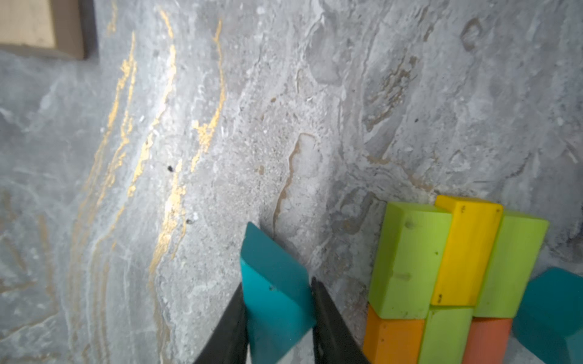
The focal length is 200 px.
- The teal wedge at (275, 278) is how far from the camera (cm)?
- 8.0cm
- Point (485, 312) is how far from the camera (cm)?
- 12.5cm
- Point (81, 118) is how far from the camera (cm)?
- 9.2cm
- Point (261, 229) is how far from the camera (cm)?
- 11.3cm
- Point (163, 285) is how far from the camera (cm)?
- 11.2cm
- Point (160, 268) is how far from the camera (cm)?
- 11.0cm
